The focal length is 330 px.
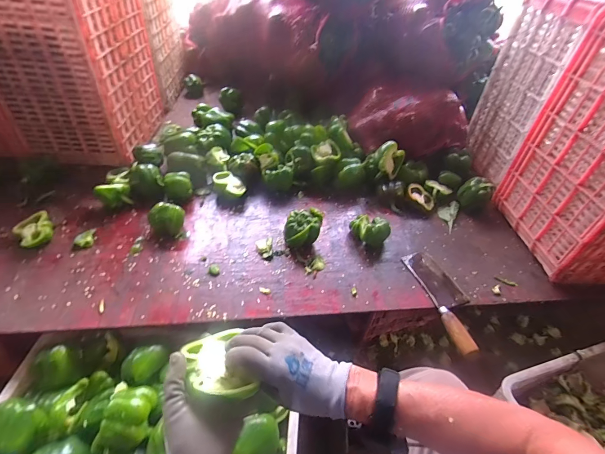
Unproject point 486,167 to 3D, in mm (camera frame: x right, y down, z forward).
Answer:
(573, -186, 1038)

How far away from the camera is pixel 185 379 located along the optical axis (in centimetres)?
36.8

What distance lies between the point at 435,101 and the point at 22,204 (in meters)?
1.181

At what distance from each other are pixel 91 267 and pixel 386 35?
1123 mm

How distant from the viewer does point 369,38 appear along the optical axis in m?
1.166

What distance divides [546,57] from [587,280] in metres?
0.577

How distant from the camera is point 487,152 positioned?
1.038 m

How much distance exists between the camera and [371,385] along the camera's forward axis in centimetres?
38.4

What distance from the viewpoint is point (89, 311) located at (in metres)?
0.628

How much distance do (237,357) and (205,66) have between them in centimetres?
150.3

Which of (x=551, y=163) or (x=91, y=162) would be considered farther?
(x=91, y=162)

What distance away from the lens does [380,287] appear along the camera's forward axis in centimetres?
73.8

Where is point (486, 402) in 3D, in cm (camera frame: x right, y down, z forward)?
(19.8, 18.8, 35.8)

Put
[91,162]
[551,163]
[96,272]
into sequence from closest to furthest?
[96,272] < [551,163] < [91,162]

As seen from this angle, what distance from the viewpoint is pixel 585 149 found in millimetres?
717

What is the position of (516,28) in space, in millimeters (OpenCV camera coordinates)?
(645, -600, 1003)

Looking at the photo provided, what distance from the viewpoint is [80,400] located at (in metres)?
0.576

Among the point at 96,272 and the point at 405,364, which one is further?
the point at 405,364

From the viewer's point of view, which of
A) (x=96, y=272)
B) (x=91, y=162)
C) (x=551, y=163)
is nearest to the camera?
(x=96, y=272)

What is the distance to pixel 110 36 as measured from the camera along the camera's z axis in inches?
34.06

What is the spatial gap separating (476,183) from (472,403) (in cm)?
70.0

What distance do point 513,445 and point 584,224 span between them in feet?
1.930

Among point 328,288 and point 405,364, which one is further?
point 405,364
